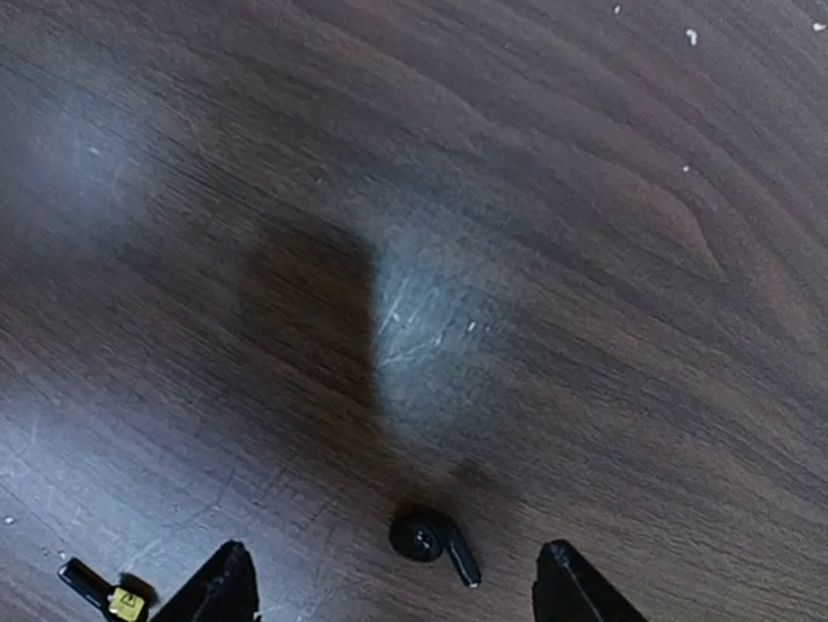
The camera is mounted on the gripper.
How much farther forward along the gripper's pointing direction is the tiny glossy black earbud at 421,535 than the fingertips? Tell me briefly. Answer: 0.034 metres forward.
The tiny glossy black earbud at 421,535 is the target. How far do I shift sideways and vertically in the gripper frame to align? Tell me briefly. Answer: You'd move 0.008 metres to the right and 0.028 metres down.
